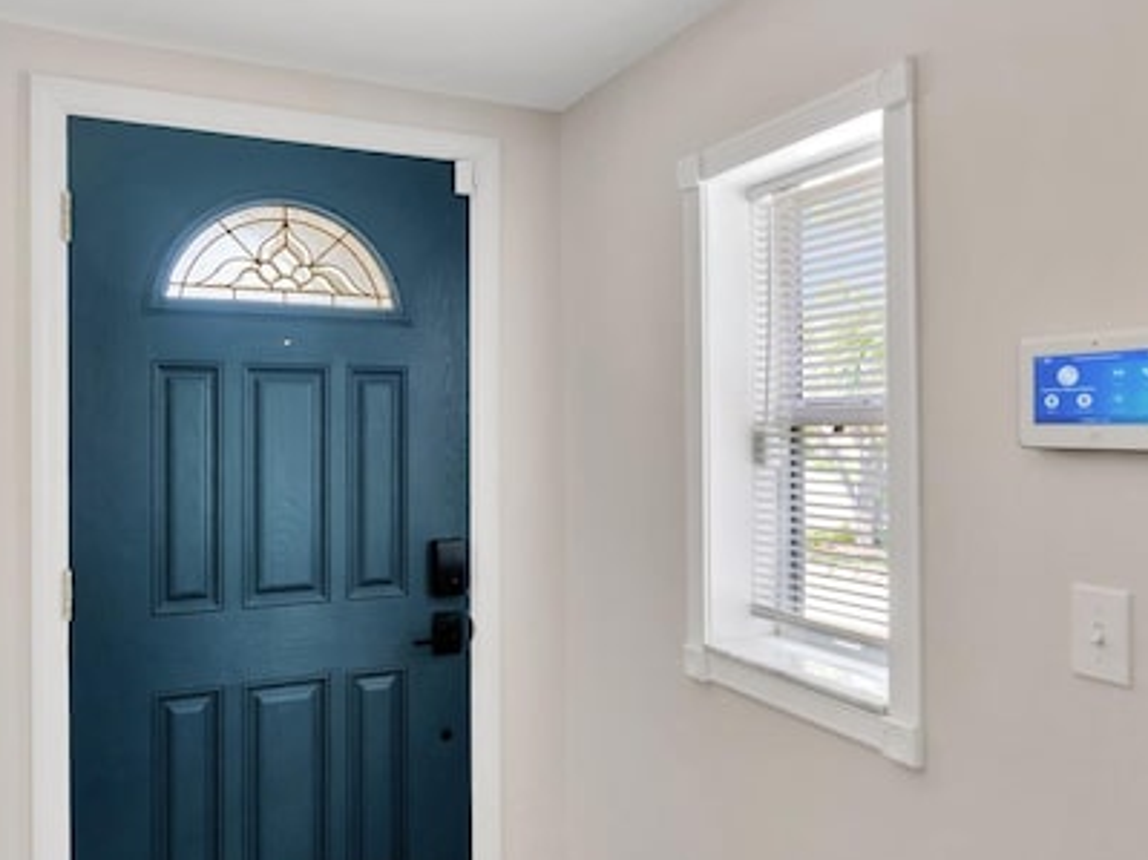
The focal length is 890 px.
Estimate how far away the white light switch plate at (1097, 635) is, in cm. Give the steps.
Opposite edges: (1101, 585), (1101, 682)
Real span ≈ 13.0 cm
Apparent span = 682 - 585 = 97 px
Depth = focal length · real span / apparent span = 890 · 13.0 / 97 = 119.3 cm
